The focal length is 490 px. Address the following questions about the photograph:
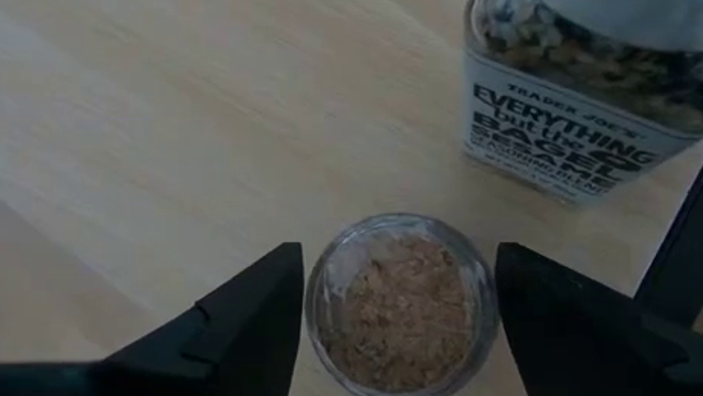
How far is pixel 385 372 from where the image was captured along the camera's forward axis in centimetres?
9.3

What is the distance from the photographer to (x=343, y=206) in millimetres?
162

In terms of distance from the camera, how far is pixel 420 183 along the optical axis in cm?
15.8

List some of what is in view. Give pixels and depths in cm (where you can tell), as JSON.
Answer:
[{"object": "white-capped clear bottle", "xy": [623, 54]}, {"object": "tan-lidded jar", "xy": [403, 311], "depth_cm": 9.4}]

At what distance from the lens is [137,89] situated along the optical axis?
0.185m

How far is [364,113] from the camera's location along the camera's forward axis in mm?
166

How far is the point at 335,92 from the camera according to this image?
16.9 cm

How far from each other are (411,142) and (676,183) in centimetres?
7.8

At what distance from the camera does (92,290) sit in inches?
13.30

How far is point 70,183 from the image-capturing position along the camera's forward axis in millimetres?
184

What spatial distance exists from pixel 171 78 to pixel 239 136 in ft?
0.124

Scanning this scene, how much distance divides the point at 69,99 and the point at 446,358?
0.576ft

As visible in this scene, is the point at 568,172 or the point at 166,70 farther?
the point at 166,70

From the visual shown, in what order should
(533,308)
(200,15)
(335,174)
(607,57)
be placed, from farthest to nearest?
(200,15) > (335,174) > (533,308) > (607,57)

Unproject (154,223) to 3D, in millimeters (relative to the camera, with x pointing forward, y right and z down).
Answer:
(174, -70, 9)

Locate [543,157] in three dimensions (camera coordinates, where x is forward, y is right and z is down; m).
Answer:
(0.110, 0.043, -0.009)

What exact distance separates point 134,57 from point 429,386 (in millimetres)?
164
